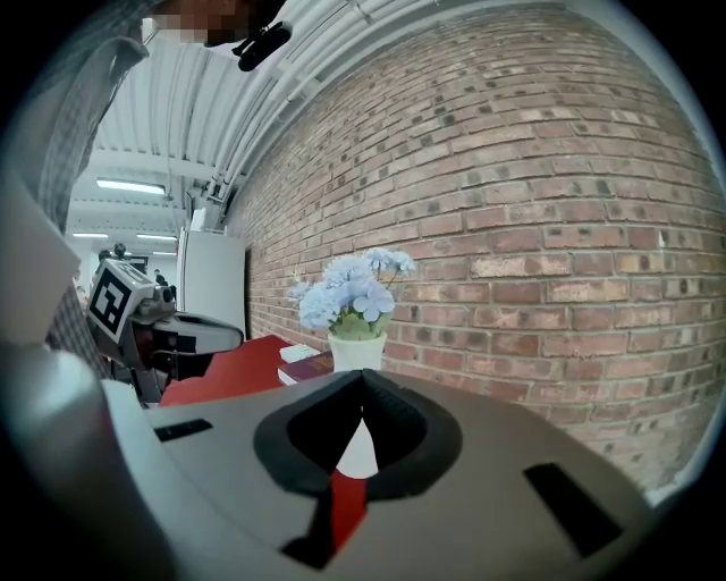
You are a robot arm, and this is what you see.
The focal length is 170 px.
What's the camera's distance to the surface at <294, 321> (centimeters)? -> about 86 centimeters
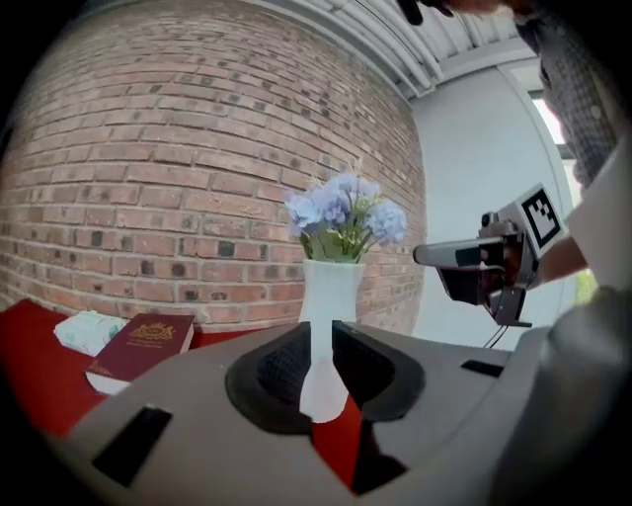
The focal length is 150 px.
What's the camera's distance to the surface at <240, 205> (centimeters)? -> about 36 centimeters
